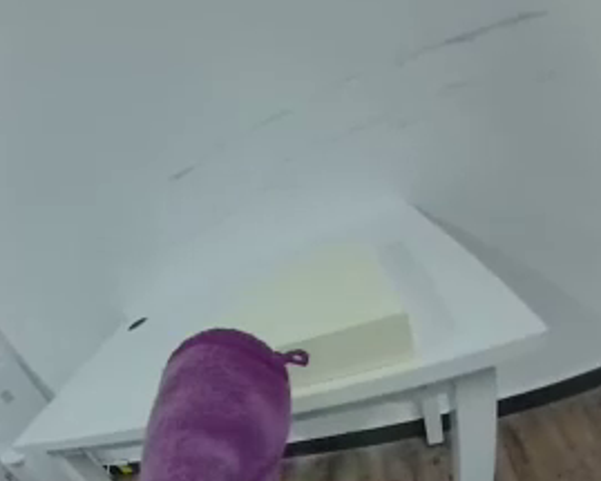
Seen from the camera, the purple cloth at pixel (208,446) lies at a depth of nine centimetres.
The point at (146,265) sits ninety-eight centimetres from the camera.
In camera coordinates, the point at (50,289) has a depth of one hundred one centimetres.
Depth comparison of the point at (477,307) and the point at (445,106): the farther is the point at (445,106).
The point at (77,267) has a depth from the camera of ninety-nine centimetres.
The point at (240,450) has a depth from the camera of nine centimetres.
